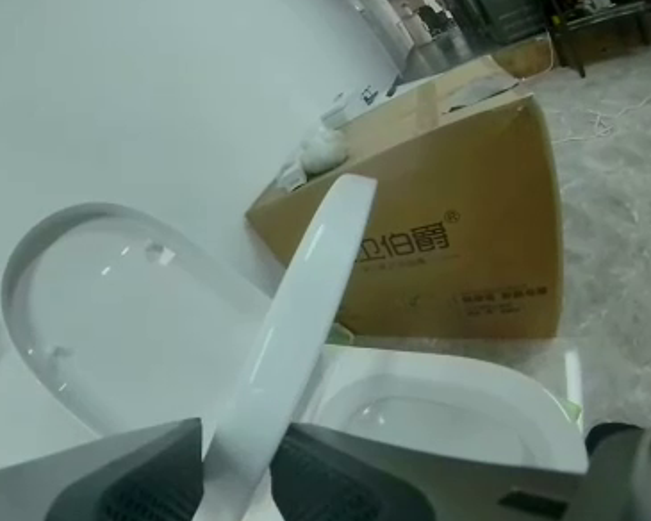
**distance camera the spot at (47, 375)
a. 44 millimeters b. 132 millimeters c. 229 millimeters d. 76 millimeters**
c

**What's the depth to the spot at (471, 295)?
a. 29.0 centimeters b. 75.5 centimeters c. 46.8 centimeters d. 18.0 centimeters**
b

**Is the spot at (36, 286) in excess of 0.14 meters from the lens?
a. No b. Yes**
b

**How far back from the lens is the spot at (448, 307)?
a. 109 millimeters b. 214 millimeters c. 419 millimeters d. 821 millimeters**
d

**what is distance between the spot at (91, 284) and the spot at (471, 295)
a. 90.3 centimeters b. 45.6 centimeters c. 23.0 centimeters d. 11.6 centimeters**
a

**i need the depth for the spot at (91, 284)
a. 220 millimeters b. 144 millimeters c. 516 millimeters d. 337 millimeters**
d

